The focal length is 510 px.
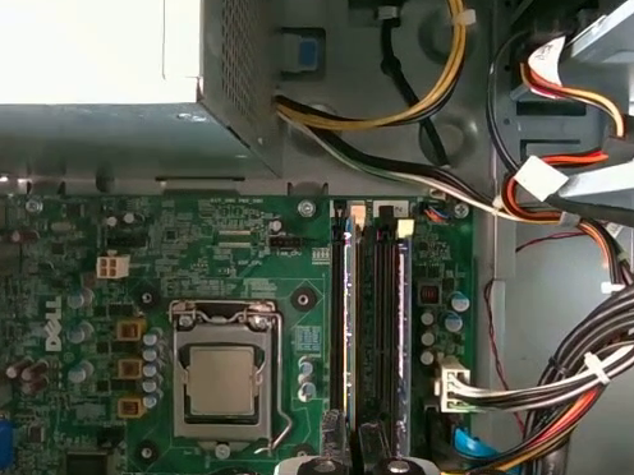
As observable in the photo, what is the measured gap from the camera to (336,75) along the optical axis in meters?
0.252

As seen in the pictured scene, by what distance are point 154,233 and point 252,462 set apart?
12.1 cm

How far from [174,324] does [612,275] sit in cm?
19.2

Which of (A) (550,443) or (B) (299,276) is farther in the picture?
(B) (299,276)

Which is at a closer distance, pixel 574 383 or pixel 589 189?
pixel 589 189

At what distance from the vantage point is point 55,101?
101 millimetres

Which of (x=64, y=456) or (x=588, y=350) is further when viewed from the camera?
(x=64, y=456)

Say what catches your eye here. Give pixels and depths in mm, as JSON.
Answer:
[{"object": "processor socket", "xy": [221, 382], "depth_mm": 238}]

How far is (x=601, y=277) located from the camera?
0.252 m

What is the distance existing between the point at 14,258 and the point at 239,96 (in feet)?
0.552

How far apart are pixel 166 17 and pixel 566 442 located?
0.195 metres

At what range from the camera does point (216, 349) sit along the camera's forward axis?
0.786 ft

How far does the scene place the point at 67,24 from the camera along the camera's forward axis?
0.100 metres

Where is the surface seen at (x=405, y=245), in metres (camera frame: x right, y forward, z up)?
(0.039, 0.223, -0.004)

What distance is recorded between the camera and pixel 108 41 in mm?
100

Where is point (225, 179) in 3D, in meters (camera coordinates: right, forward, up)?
(-0.045, 0.248, 0.028)

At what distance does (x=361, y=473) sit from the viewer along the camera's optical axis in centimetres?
12.1

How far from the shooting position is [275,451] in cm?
24.2
